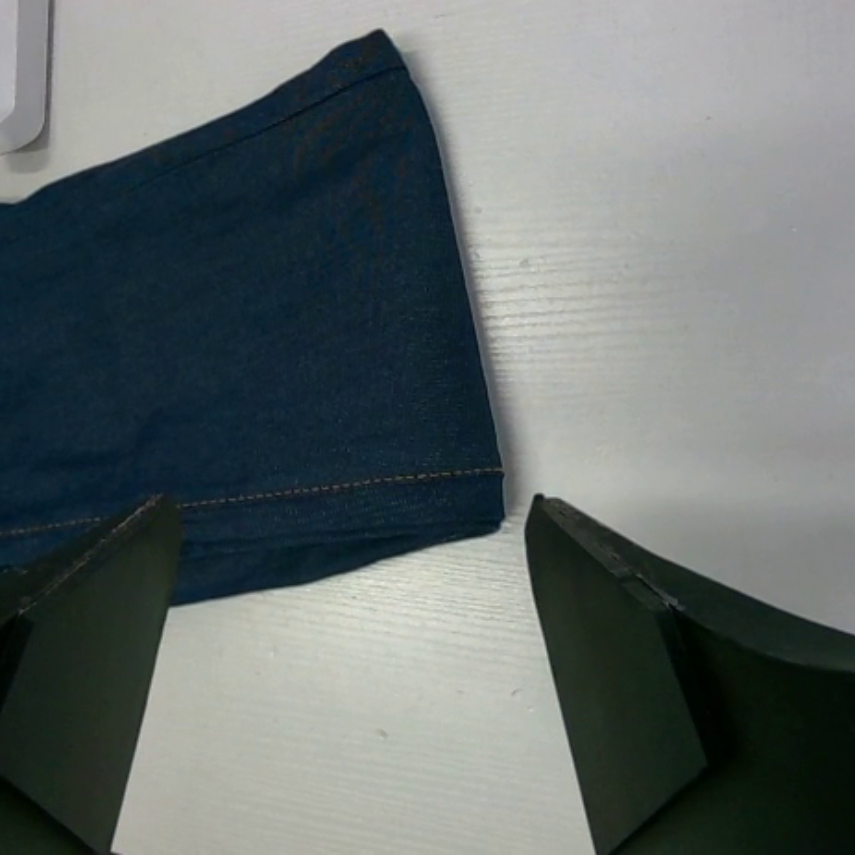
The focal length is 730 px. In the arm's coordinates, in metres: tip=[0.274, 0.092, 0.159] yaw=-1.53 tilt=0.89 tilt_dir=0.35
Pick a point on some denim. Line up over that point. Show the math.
Denim: at (220, 320)
Spot straight below the gripper: (480, 455)
Error right in the picture ≈ -0.120 m
Error up in the picture ≈ 0.057 m
Picture right, in the arm's axes = (cos(yaw), sin(yaw)) = (cos(-1.53), sin(-1.53)) = (0.041, -0.999)
Picture up, in the arm's axes = (-sin(yaw), cos(yaw)) = (0.999, 0.041)
Move = error right × picture right + error up × picture up = -0.120 × (0.041, -0.999) + 0.057 × (0.999, 0.041) = (0.052, 0.122) m
Target = tip + move = (0.274, 0.092) + (0.052, 0.122) = (0.326, 0.214) m
Distance to move = √(0.052² + 0.122²) = 0.133 m
Lined up already (within 0.02 m)? 0.133 ≥ 0.02, so no
